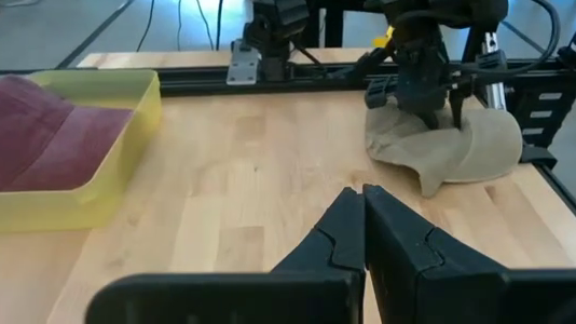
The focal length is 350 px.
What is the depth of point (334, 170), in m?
0.470
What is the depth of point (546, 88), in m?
0.673
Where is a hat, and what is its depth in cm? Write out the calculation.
Location: (470, 154)
Edge pixels: (366, 148), (520, 156)
Apparent span = √((520 − 366)² + (156 − 148)²) = 154 px
Physical span ≈ 20.9 cm
Distance = focal length × physical span ÷ apparent span = 350 × 20.9 ÷ 154 = 47.5 cm
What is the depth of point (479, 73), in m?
0.410
